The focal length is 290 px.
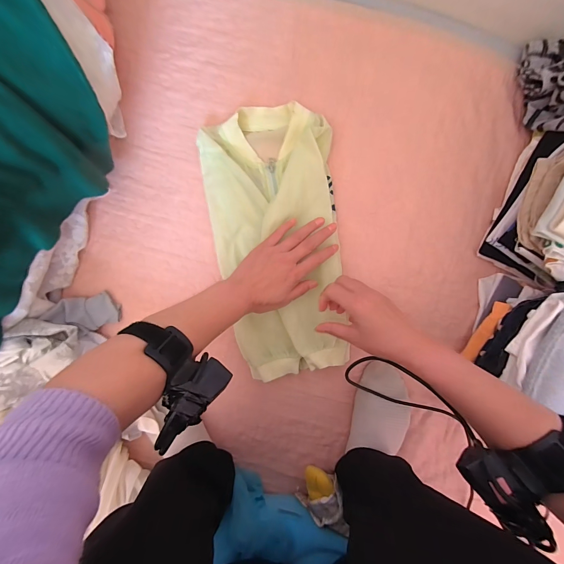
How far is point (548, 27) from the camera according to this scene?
395 millimetres

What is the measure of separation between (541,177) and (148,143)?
0.56 m

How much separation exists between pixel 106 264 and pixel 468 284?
1.916 ft

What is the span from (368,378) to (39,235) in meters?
0.51

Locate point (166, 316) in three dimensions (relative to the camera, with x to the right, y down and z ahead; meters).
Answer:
(-0.114, 0.034, 0.281)

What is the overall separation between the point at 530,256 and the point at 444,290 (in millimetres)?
115

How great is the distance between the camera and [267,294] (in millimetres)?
372

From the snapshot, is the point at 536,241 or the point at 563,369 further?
the point at 536,241

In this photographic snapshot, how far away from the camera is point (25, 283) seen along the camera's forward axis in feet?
1.25

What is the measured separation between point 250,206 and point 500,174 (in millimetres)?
389

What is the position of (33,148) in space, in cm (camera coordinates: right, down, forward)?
(-27.4, -14.7, 31.5)

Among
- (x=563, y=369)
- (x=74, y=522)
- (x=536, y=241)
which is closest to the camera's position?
(x=74, y=522)

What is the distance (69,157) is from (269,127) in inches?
10.72

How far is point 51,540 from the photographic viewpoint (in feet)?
0.46

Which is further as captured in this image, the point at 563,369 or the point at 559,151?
the point at 559,151

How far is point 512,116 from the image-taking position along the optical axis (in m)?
0.43

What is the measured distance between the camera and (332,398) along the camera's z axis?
1.558 feet

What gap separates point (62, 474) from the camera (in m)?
0.16

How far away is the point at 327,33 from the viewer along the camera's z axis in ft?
1.42

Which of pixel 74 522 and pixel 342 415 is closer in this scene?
pixel 74 522

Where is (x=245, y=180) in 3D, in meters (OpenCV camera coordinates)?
(-0.056, -0.155, 0.434)

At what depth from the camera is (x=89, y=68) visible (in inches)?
13.21

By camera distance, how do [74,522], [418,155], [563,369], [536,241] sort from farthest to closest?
1. [418,155]
2. [536,241]
3. [563,369]
4. [74,522]
